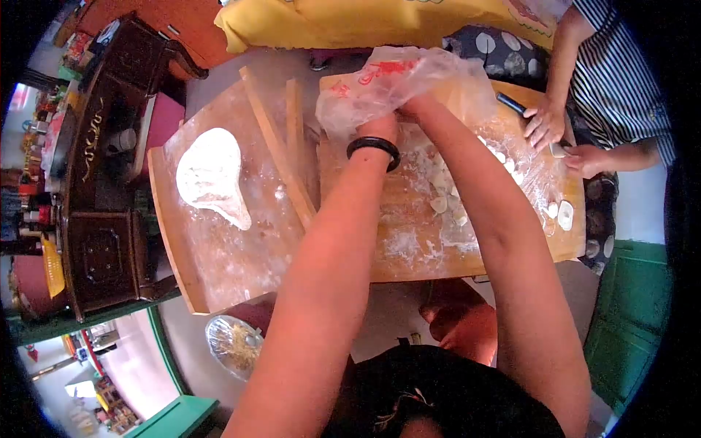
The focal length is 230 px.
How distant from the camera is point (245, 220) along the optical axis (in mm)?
315

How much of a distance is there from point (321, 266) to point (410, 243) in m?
0.25

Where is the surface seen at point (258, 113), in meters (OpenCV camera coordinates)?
(-0.124, -0.165, 0.313)

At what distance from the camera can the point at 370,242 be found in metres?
0.23

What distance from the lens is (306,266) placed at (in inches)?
7.70

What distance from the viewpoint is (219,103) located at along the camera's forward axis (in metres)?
0.37

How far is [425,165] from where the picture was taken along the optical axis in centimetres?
39.3

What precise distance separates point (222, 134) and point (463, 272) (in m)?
0.49

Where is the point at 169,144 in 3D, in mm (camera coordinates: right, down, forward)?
(-380, -166, 384)

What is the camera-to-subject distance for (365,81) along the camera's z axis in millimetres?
292

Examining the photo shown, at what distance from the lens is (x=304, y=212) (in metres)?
0.30

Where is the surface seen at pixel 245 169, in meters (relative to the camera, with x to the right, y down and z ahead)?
(-0.155, -0.083, 0.354)

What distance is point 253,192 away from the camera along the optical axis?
354 mm

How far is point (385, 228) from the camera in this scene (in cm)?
41.0

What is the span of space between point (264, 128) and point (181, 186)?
16.7 cm
